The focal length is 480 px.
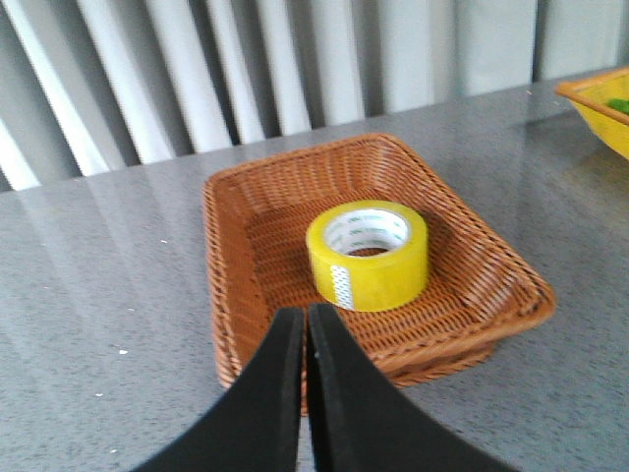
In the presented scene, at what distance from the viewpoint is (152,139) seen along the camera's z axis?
770 millimetres

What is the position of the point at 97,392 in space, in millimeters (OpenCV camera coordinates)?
(-182, 150, 408)

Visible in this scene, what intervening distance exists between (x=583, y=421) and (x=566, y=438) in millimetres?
19

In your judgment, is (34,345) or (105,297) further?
(105,297)

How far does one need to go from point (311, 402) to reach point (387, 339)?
0.312 metres

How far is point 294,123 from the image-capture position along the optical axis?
0.801 metres

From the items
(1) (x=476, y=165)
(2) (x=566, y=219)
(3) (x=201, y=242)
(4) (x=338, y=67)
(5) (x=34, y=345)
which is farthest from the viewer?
(4) (x=338, y=67)

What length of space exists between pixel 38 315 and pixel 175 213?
7.82 inches

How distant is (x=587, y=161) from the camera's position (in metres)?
0.596

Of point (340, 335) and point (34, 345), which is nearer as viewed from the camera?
point (340, 335)

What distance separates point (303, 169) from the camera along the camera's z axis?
588 millimetres

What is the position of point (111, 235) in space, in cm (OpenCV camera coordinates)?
(-25.8, 2.7, 61.5)

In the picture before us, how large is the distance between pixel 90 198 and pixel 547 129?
2.181 ft

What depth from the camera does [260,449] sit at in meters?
0.062

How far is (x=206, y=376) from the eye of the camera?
1.331ft

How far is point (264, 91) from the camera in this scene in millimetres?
787

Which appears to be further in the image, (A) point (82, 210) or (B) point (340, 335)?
(A) point (82, 210)

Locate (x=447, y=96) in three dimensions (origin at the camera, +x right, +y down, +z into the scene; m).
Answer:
(0.224, -0.198, 0.817)

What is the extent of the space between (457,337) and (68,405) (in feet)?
1.044

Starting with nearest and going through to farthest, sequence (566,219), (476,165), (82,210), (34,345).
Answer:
(34,345) < (566,219) < (476,165) < (82,210)

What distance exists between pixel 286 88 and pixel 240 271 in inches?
15.88

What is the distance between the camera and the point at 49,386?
42.1 centimetres

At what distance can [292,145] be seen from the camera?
77.3cm
